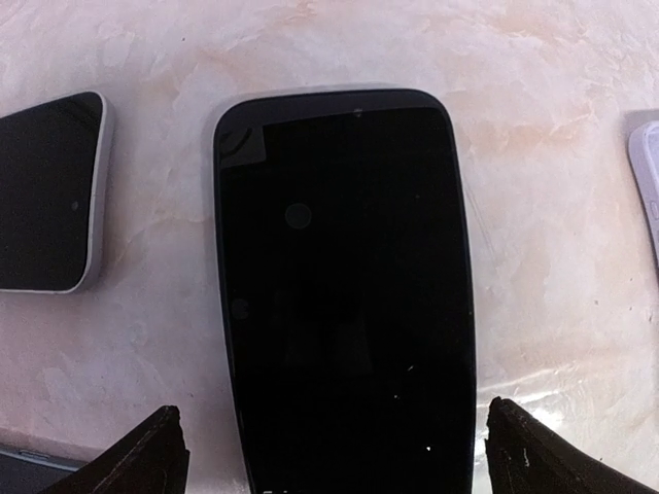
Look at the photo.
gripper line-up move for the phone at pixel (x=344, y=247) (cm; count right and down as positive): 0, -4
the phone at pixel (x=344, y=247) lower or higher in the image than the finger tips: higher
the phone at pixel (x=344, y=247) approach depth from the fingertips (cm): 3
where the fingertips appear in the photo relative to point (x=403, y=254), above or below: below
